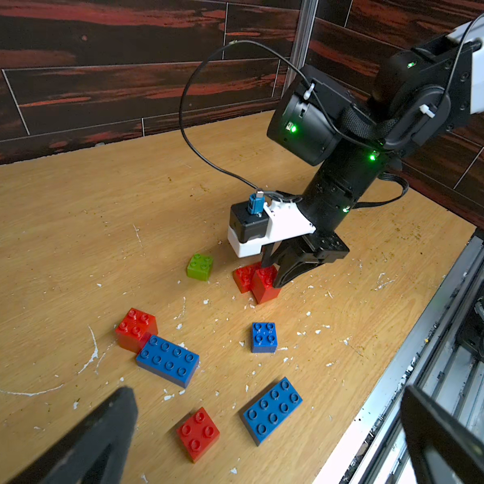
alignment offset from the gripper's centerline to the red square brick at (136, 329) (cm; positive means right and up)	-14.2, -13.3
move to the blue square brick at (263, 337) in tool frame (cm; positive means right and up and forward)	0.4, -17.0, 19.8
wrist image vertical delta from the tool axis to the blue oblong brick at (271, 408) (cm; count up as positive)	-19.6
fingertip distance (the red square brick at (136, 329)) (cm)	26.0
